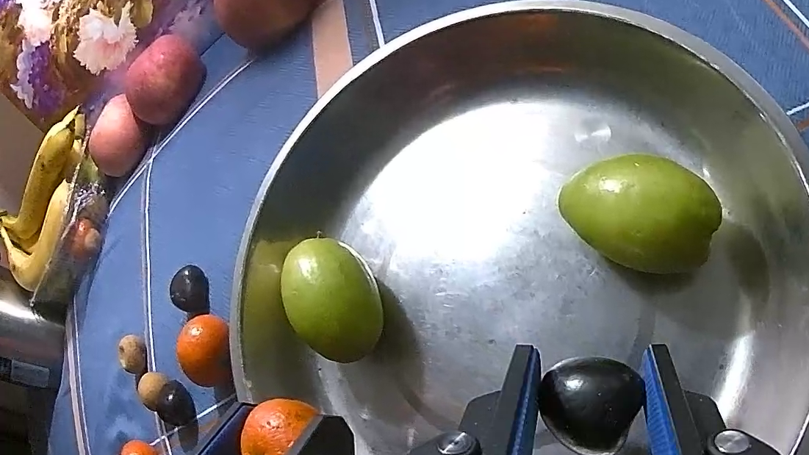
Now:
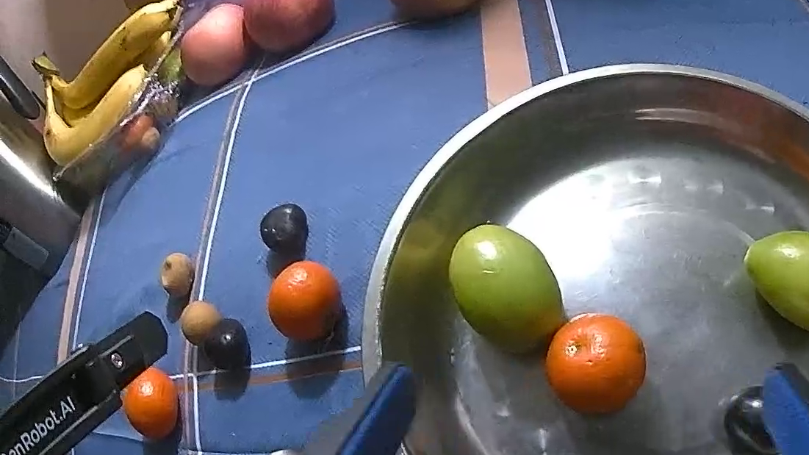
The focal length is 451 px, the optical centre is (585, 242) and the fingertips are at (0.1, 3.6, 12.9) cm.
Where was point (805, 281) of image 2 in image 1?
[614, 219]
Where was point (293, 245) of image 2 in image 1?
[197, 301]
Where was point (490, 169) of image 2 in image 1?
[322, 177]
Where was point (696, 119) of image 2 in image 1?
[511, 58]
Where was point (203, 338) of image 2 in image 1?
[155, 404]
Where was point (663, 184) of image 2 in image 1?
[484, 139]
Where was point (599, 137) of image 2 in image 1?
[411, 112]
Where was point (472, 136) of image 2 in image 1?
[285, 156]
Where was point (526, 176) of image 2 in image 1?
[351, 175]
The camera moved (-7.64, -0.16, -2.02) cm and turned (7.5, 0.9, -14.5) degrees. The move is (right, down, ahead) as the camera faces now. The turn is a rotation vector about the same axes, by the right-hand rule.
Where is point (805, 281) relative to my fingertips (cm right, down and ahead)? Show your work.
Same point in image 1: (614, 219)
Lens distortion: too large to triangulate
Depth by eye ≈ 15.7 cm
Right of the camera ≈ 8.4 cm
Down from the camera ≈ 1.5 cm
From the fingertips = (right, down, depth) − fingertips = (8.4, 1.5, 15.7) − (0.1, 3.6, 12.9) = (8.3, -2.1, 2.8) cm
Between the fingers? no
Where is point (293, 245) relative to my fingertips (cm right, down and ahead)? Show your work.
Same point in image 1: (197, 301)
Lens distortion: too large to triangulate
Depth by eye ≈ 19.7 cm
Right of the camera ≈ -15.0 cm
Down from the camera ≈ 0.1 cm
From the fingertips = (right, down, depth) − fingertips = (-15.0, 0.1, 19.7) − (0.1, 3.6, 12.9) = (-15.1, -3.5, 6.8) cm
Between the fingers? no
